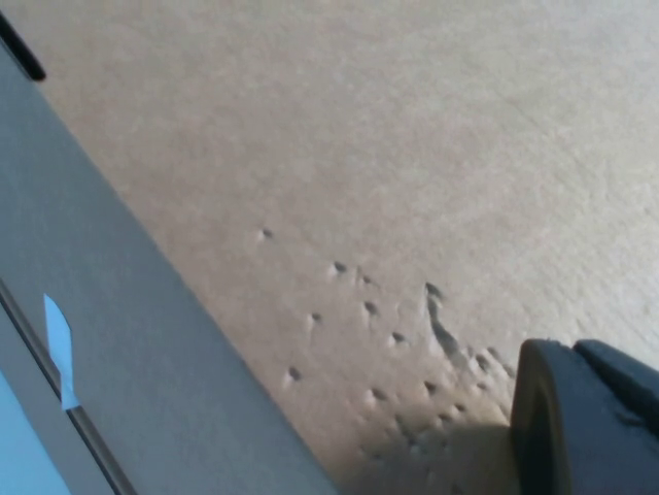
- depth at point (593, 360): 0.106 m
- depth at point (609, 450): 0.079 m
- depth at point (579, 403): 0.091 m
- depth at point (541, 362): 0.106 m
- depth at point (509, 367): 0.123 m
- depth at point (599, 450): 0.079 m
